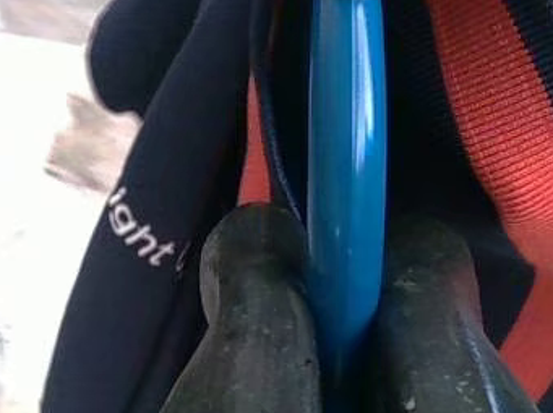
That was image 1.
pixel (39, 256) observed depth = 38.2 inches.
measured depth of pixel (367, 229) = 2.9 inches.
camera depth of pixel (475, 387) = 2.4 inches.
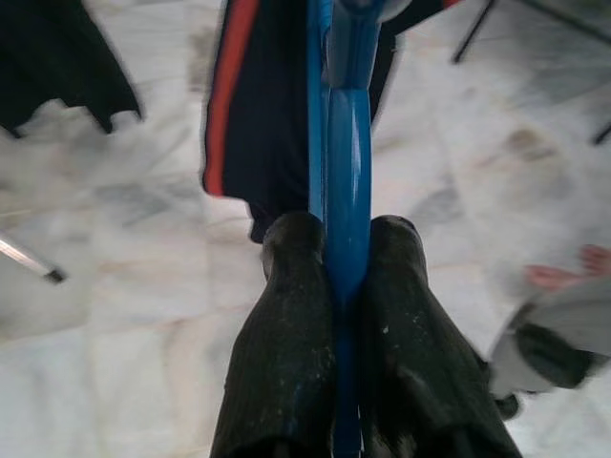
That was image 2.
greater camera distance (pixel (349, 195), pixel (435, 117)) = Pixel (435, 117).
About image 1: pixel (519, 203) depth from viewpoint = 4.2 inches.
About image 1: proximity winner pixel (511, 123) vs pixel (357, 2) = Pixel (357, 2).
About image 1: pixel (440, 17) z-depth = 3.9 inches.
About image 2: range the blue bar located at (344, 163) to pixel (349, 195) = 0.3 inches.
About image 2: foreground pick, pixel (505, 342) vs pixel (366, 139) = Pixel (366, 139).
